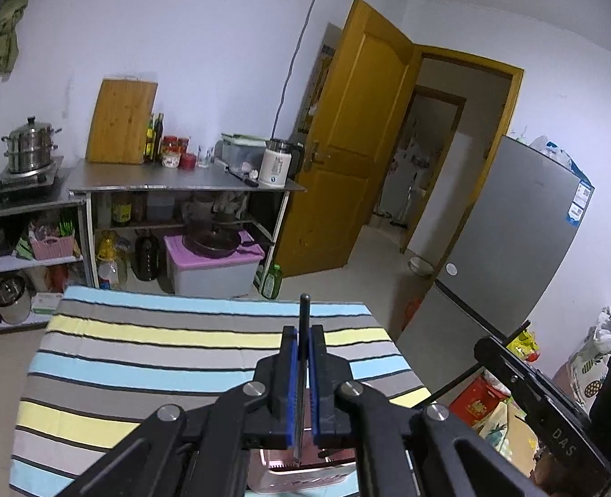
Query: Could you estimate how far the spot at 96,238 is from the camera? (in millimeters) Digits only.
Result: 1147
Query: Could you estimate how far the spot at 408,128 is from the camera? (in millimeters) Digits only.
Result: 3380
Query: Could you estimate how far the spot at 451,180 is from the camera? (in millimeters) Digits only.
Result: 2655
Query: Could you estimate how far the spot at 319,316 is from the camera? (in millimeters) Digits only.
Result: 639
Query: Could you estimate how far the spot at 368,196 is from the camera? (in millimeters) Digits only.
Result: 2092
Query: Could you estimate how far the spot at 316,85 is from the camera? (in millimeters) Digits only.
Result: 1619
